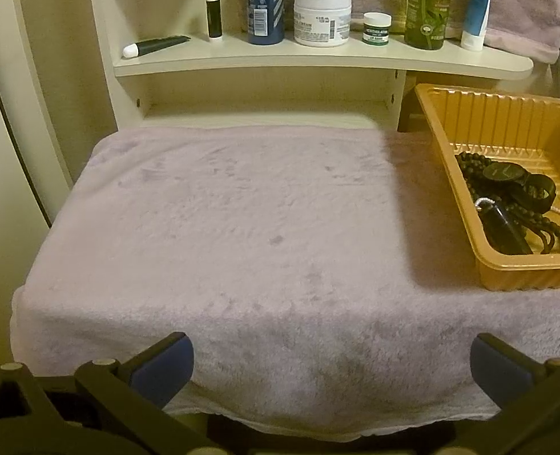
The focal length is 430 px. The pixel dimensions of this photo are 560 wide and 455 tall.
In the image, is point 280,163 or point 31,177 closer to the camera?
point 280,163

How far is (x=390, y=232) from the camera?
1.157 feet

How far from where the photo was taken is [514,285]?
0.29 meters

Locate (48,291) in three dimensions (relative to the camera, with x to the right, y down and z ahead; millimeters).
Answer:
(-196, 51, 318)

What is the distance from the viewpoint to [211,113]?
0.53 m

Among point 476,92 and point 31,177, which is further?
point 31,177

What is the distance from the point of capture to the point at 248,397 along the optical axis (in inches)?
13.29

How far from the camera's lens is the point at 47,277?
0.33 metres

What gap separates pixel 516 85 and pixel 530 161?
0.14 metres

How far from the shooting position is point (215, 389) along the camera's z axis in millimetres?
335

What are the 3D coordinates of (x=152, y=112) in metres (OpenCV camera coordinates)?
(-0.174, -0.153, 0.546)

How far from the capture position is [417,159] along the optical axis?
0.43 meters

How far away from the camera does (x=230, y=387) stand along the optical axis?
33.2 cm

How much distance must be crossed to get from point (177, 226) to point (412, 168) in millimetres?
239

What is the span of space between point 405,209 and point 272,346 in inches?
6.75

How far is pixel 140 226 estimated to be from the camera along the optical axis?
36.9 cm

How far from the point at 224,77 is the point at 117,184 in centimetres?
21.0

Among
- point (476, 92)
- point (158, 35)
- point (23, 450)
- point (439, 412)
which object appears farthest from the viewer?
point (158, 35)

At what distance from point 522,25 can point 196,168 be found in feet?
1.42

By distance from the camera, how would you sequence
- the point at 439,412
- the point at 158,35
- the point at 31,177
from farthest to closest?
the point at 31,177
the point at 158,35
the point at 439,412

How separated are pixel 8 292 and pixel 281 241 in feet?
1.54

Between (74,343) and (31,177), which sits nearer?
(74,343)

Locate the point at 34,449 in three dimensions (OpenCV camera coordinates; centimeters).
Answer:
(-4.4, 3.7, 5.8)
